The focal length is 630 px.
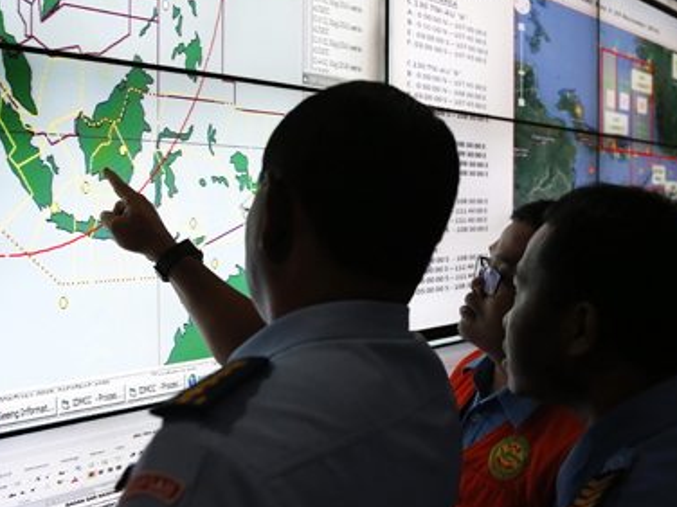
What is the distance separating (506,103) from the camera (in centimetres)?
227

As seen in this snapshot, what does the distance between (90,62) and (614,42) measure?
230 cm

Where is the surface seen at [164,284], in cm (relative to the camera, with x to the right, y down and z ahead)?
(-40, 7, 149)

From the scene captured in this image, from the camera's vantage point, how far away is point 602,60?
2662 mm

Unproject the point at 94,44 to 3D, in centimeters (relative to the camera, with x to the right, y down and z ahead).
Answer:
(-52, -45, 136)

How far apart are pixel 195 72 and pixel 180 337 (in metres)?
0.62

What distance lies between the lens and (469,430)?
1378 mm

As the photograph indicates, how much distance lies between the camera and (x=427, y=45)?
6.57 ft

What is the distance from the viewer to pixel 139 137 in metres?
1.43

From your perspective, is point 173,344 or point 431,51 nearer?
point 173,344

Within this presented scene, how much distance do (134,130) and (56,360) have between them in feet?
1.68

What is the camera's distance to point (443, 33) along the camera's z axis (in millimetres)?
2044

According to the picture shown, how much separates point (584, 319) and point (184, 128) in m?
0.99

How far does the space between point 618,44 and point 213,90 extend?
6.76 feet

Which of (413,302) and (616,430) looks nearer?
(616,430)

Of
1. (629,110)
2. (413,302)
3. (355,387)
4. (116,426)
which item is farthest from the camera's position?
(629,110)

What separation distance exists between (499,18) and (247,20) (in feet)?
3.51

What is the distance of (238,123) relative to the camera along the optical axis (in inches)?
62.1

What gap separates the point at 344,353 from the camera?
692mm

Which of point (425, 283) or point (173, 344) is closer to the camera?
point (173, 344)

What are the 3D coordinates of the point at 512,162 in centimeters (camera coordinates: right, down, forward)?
(65, -34, 230)

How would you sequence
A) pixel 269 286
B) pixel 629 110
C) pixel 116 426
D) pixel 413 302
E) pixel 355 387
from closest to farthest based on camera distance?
pixel 355 387 < pixel 269 286 < pixel 116 426 < pixel 413 302 < pixel 629 110

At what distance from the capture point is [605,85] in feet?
8.85
